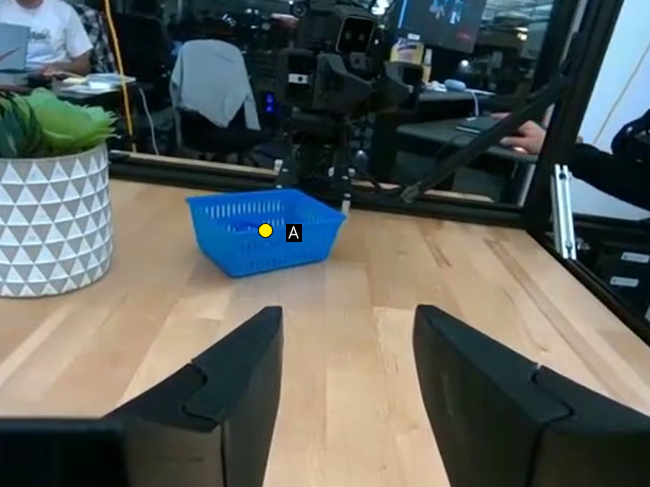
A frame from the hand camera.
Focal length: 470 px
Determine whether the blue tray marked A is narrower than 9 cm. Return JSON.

{"value": false}

